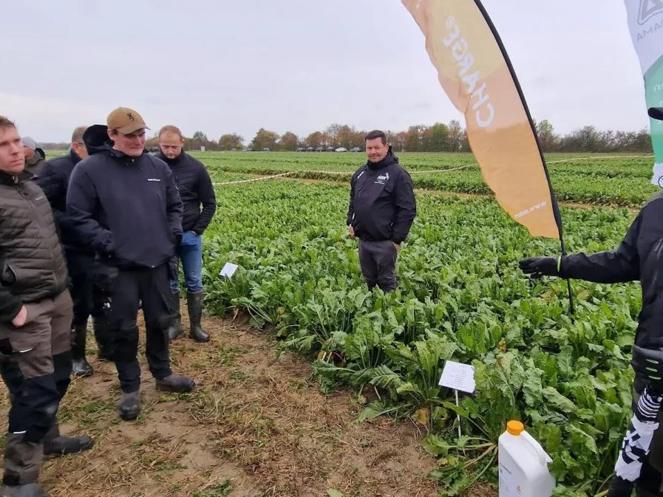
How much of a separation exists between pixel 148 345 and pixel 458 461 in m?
2.96

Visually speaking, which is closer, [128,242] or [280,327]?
[128,242]

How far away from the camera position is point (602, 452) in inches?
107

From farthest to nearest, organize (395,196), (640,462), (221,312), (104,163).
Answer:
(221,312) → (395,196) → (104,163) → (640,462)

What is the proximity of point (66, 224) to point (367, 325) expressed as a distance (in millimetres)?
2797

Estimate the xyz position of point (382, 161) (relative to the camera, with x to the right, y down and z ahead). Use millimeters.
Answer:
(589, -1000, 5136)

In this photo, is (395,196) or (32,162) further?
(395,196)

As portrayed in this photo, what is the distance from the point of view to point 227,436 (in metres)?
3.75

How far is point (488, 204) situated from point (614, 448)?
13.0 meters

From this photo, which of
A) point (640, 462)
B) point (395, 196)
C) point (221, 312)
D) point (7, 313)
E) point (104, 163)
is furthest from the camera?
point (221, 312)

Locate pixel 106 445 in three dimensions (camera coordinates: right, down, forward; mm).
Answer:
(-1790, 1578, 3700)

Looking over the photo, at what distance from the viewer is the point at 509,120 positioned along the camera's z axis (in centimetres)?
371

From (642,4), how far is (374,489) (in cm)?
508

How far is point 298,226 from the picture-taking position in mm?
11774

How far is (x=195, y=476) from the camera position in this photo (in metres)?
3.34

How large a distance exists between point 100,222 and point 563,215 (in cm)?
1193

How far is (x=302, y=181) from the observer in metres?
28.5

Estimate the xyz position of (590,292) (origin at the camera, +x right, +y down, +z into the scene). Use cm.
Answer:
(330, 55, 554)

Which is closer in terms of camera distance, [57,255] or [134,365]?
[57,255]

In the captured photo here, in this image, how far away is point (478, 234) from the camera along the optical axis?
30.6 ft

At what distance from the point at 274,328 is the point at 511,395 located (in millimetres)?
3290

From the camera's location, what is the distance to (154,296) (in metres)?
4.09

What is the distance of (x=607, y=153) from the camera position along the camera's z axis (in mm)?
52945
